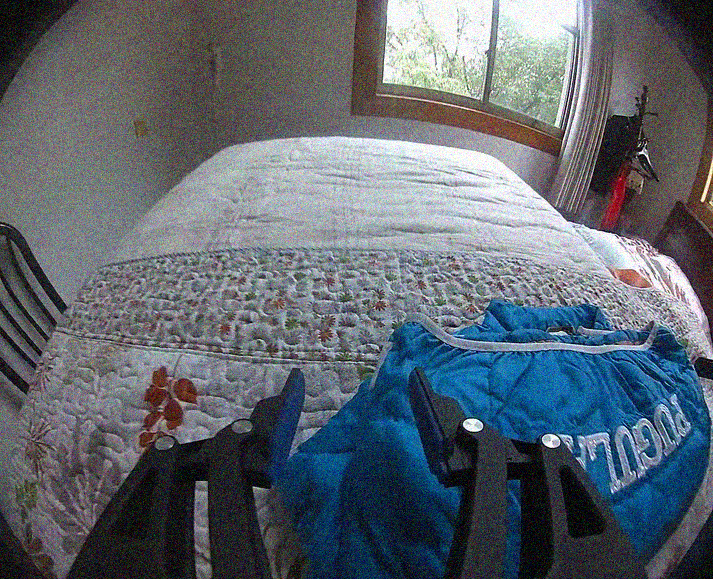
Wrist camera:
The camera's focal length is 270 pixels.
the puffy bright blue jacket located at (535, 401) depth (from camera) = 5.3 inches.
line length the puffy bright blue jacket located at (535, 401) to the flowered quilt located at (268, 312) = 9.5 inches.
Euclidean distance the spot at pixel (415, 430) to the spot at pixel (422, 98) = 67.0 inches.
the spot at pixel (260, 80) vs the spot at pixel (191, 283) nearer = The spot at pixel (191, 283).
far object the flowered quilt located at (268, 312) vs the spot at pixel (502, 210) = The spot at pixel (502, 210).
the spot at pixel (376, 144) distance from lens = 28.4 inches.
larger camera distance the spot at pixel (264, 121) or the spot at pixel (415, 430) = The spot at pixel (264, 121).
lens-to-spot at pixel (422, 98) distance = 48.2 inches.
